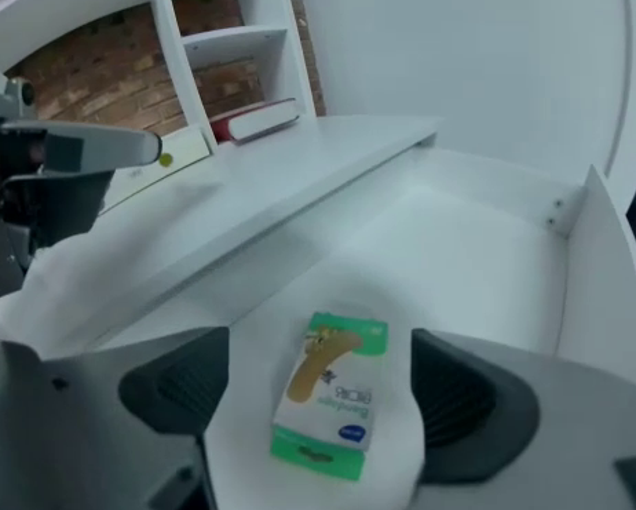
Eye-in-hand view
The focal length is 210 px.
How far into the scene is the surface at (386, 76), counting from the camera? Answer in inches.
It's about 21.3 in away.
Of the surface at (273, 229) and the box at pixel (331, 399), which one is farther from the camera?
The surface at (273, 229) is further away.
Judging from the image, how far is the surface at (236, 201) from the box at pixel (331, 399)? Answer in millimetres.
Best guess: 172 mm.
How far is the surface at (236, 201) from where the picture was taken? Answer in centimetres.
Its depth is about 16.8 cm.
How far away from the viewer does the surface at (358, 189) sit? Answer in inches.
It's about 10.4 in away.
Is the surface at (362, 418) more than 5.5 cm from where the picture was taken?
Yes
